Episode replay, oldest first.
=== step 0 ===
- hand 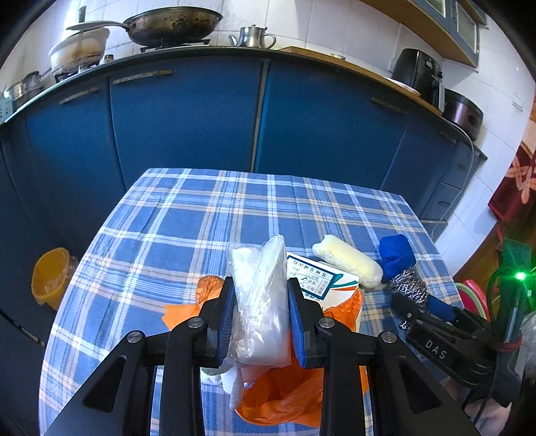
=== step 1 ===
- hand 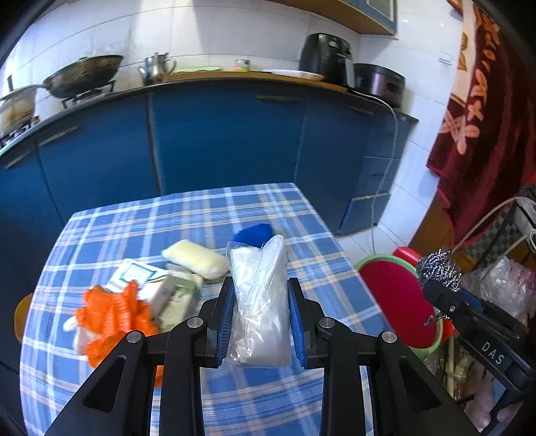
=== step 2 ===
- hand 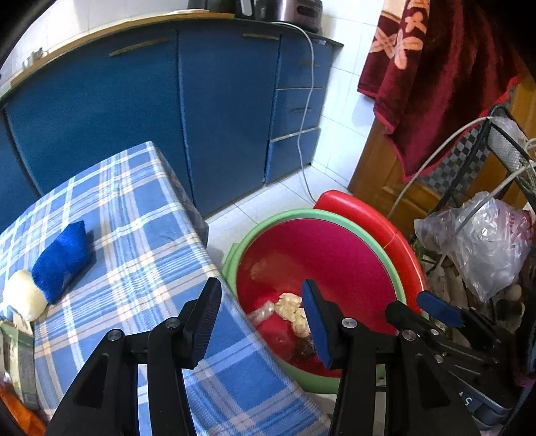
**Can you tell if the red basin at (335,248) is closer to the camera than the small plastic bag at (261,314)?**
Yes.

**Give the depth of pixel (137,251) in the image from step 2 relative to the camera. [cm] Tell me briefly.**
About 16.5 cm from the camera.

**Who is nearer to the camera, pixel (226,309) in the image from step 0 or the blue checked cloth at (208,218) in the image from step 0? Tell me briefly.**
Pixel (226,309) in the image from step 0 is in front.

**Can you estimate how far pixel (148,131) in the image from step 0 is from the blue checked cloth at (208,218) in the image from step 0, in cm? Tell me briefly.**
I get 33.8 cm.

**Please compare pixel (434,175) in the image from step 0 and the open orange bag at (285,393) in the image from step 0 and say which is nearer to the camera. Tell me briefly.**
The open orange bag at (285,393) in the image from step 0 is the nearer one.

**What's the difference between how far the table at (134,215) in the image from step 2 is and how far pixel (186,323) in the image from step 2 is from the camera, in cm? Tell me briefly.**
Approximately 11.5 cm.

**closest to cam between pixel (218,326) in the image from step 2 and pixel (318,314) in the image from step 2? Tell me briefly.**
Pixel (318,314) in the image from step 2 is closer.

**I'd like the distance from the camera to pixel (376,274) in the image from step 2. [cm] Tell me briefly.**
I'd estimate 28.8 cm.

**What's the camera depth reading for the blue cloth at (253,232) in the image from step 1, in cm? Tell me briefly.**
29.6 cm, roughly.

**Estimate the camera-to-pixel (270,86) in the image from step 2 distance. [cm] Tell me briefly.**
I'd say 63.5 cm.

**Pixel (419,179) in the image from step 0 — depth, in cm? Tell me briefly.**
I'd estimate 65.3 cm.

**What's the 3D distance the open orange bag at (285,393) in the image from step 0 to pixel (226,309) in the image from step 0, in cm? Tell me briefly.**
Looks like 5.9 cm.

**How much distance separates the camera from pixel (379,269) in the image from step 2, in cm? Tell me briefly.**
Roughly 28.2 cm.

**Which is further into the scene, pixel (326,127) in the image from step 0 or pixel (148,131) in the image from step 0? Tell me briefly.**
My answer is pixel (326,127) in the image from step 0.

